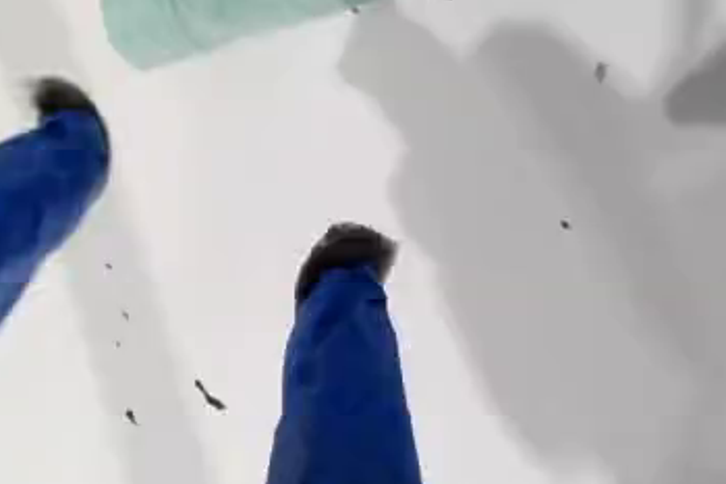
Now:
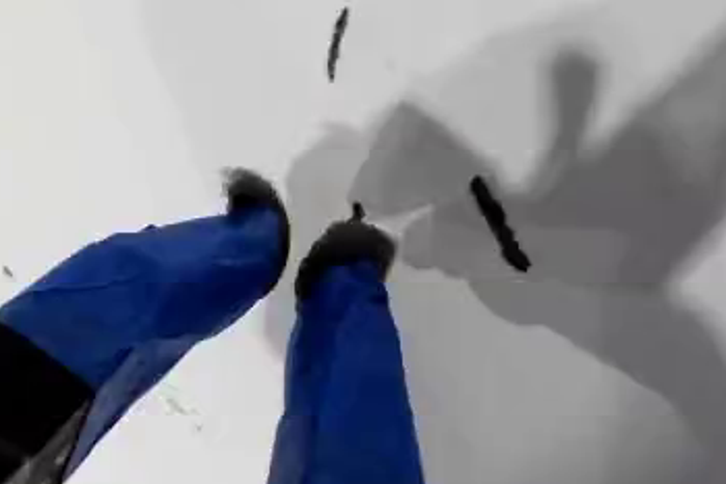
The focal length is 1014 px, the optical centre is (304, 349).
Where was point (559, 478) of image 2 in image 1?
out of view
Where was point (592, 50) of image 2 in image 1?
out of view
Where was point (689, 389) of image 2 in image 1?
out of view
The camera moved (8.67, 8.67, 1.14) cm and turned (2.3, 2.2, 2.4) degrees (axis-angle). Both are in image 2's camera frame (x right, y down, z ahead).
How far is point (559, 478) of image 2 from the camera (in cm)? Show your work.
In image 1: out of view, so can't triangulate
Depth by eye ≈ 18.9 cm
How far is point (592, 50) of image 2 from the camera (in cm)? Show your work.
In image 1: out of view, so can't triangulate
Depth by eye ≈ 17.0 cm
